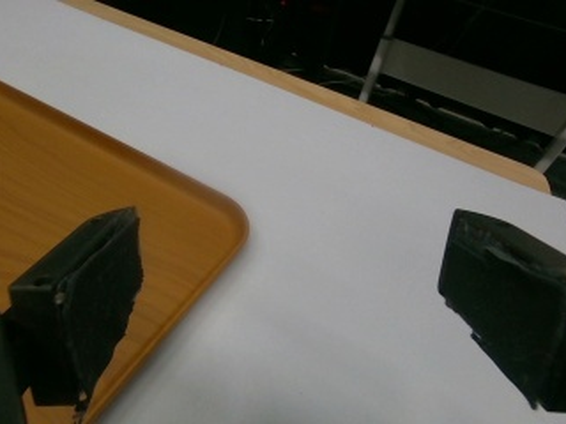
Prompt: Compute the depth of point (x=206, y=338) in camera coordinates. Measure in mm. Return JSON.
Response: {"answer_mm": 204}

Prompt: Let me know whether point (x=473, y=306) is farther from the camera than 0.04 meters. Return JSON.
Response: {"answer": true}

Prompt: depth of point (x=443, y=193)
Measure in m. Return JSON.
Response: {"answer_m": 0.360}

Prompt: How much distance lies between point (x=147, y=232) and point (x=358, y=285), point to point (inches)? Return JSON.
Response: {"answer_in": 5.6}

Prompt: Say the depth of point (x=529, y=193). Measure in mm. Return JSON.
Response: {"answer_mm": 392}

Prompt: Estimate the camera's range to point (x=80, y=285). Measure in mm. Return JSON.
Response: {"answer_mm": 63}

